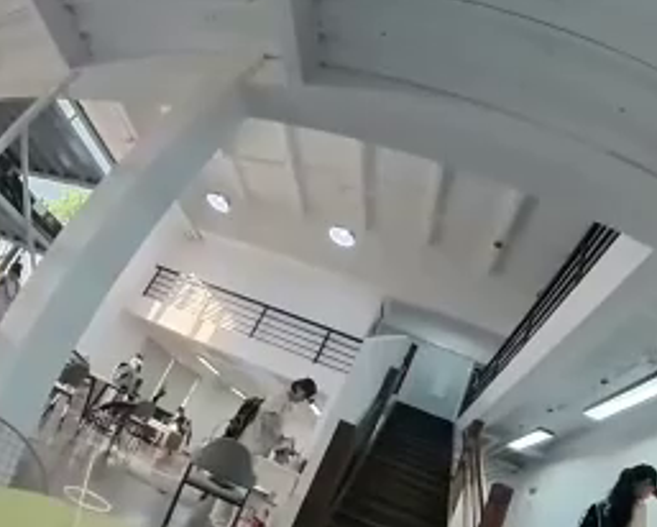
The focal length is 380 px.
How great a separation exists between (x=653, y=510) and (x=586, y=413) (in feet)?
3.346

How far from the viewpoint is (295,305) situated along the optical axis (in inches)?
286.75

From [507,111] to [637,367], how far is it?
2.379 meters

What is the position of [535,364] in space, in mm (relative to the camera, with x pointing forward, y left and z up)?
(2816, -1706, -770)

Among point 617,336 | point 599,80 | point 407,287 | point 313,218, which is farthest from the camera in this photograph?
point 313,218

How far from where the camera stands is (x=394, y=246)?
7852 millimetres

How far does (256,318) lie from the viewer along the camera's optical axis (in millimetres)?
7176

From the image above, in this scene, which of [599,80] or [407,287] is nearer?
[599,80]

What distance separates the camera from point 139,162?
174.4 cm

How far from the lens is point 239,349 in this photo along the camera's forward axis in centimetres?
680.9

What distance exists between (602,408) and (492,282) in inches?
191.85

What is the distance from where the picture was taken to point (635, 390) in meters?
2.114

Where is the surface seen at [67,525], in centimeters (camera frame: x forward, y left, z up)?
(67.0, 61.8, -53.1)

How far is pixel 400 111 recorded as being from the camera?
1801 millimetres

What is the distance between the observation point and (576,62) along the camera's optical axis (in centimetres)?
139.9

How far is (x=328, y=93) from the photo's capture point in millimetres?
1920

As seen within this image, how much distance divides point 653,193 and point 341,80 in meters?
1.558

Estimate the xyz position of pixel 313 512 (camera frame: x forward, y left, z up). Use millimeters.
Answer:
(2569, 178, -1891)

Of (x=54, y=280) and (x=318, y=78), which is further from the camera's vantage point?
(x=318, y=78)

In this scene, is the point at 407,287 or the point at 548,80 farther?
the point at 407,287

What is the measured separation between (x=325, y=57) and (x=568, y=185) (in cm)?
133.7

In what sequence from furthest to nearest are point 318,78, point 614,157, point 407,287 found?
point 407,287 → point 318,78 → point 614,157

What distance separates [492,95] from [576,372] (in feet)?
8.430
